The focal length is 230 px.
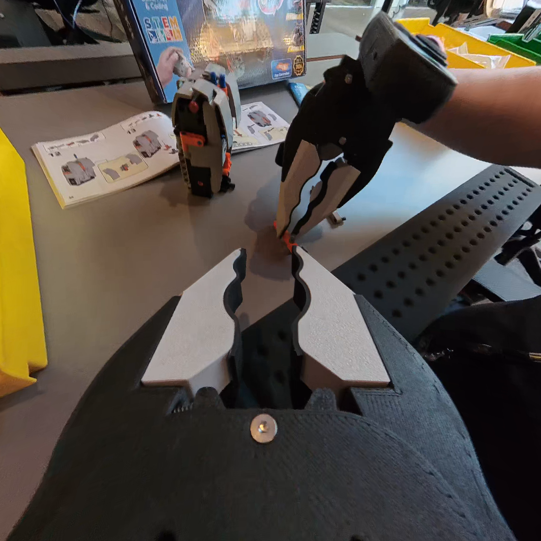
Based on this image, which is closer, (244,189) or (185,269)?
(185,269)

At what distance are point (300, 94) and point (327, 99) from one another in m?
0.367

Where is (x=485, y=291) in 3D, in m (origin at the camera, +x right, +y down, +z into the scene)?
(0.395, 0.039, 0.416)

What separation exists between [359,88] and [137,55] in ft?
1.153

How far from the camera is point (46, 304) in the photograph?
19.9cm

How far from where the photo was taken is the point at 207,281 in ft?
0.338

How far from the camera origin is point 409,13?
3.788 m

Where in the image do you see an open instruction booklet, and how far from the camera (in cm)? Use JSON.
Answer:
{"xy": [111, 158], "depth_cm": 30.0}

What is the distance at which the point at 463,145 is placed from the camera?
0.259 metres

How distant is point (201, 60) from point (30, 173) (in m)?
0.292

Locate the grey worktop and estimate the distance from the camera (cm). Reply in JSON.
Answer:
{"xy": [117, 263], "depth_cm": 22.8}

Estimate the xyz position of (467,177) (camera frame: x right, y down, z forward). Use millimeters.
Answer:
(356, -168, 410)

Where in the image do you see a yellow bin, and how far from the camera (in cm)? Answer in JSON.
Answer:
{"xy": [17, 263], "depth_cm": 18.2}

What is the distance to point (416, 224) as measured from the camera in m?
0.293

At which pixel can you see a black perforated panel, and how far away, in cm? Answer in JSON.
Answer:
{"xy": [433, 263], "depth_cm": 26.2}

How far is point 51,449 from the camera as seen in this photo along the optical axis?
15.2 centimetres

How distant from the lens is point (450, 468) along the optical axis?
0.155 ft

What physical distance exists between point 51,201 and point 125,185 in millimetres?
76

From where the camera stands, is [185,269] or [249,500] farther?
[185,269]

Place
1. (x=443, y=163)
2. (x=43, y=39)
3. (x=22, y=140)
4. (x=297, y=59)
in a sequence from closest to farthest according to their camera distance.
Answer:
(x=22, y=140)
(x=443, y=163)
(x=297, y=59)
(x=43, y=39)

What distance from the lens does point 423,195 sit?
36.3 centimetres

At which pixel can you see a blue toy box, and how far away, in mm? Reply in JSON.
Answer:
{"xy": [222, 44], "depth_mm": 366}
